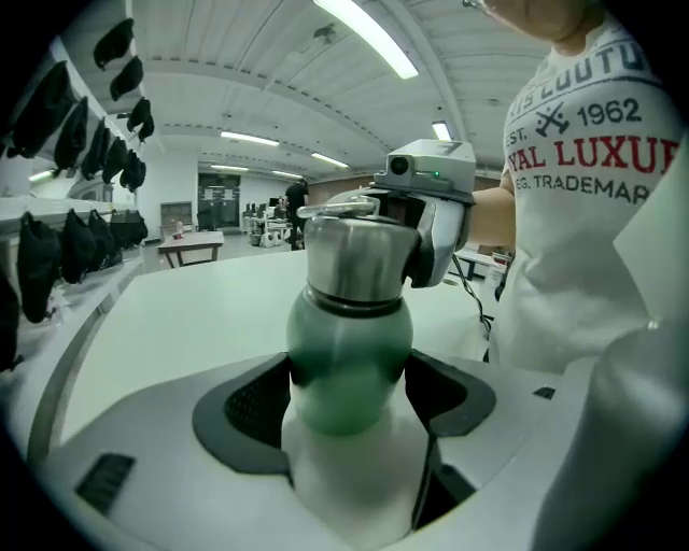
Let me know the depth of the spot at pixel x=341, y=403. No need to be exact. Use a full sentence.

The range from the camera to the spot at pixel x=341, y=403 is 0.08 metres.

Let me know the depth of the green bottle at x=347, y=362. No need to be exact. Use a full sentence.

The range from the camera to the green bottle at x=347, y=362 is 0.08 metres.

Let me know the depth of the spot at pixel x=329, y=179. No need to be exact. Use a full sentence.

The range from the camera to the spot at pixel x=329, y=179 is 4.85 metres.

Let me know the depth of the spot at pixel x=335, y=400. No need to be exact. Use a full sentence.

The range from the camera to the spot at pixel x=335, y=400 is 0.08 metres.

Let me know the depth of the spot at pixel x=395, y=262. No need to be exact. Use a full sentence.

The range from the camera to the spot at pixel x=395, y=262 is 0.07 metres.

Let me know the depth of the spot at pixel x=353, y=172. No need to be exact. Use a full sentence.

The range from the camera to the spot at pixel x=353, y=172 is 4.65 metres.

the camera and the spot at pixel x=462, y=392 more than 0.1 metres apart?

no

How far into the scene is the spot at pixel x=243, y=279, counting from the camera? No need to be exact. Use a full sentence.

The distance between the lens and the spot at pixel x=243, y=279 is 0.32 metres.

